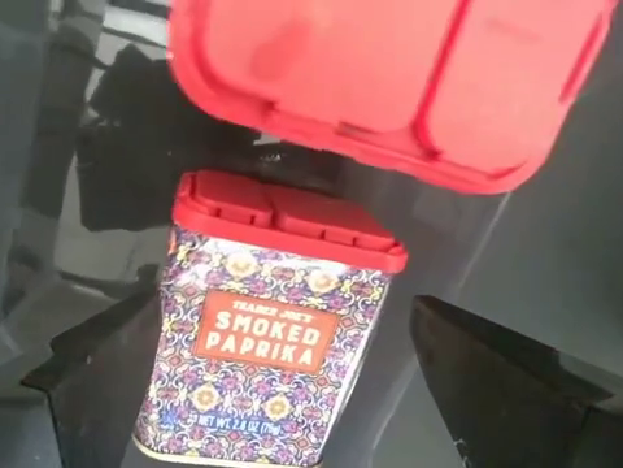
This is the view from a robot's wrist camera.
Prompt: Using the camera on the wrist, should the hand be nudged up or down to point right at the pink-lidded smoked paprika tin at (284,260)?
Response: up

